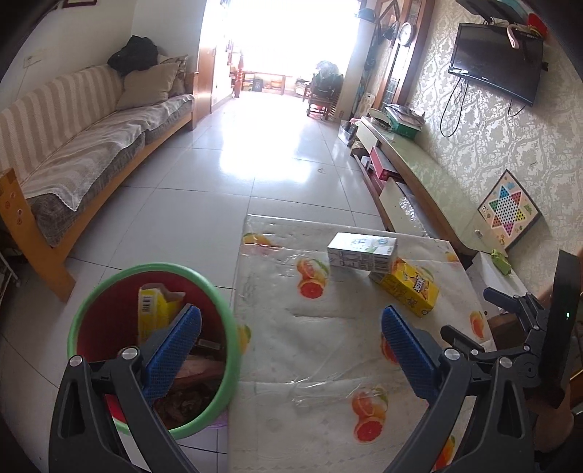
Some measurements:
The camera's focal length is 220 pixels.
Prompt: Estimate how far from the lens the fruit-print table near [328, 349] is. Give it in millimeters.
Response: 280

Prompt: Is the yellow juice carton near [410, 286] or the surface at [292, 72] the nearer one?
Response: yellow juice carton near [410, 286]

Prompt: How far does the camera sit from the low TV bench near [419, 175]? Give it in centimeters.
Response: 94.8

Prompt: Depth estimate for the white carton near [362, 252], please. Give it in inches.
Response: 13.2

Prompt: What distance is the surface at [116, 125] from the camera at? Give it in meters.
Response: 0.855

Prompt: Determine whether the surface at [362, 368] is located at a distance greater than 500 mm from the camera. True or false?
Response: False

